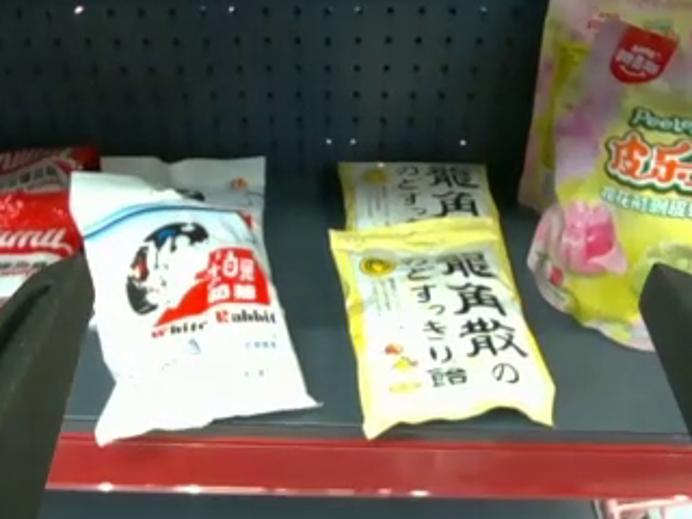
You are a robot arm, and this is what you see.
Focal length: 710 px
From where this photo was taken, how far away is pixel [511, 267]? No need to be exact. 55 cm.
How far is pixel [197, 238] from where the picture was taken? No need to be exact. 47 cm.
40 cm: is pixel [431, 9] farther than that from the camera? Yes.
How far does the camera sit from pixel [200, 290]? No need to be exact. 45 cm.
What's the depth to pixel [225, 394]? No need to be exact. 42 cm.
